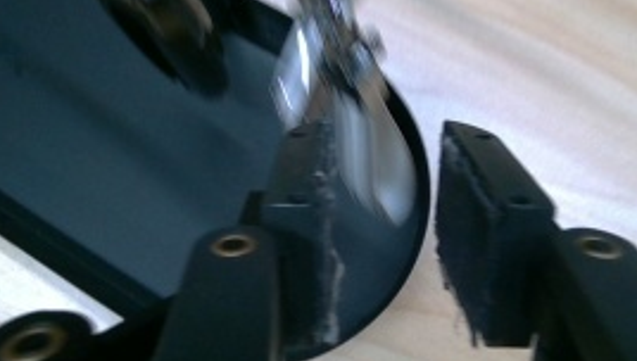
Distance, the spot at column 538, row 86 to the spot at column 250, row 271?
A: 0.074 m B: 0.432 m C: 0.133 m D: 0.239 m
D: 0.239 m
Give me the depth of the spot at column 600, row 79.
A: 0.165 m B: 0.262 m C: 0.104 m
B: 0.262 m
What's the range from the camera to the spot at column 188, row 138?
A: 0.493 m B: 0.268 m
B: 0.268 m
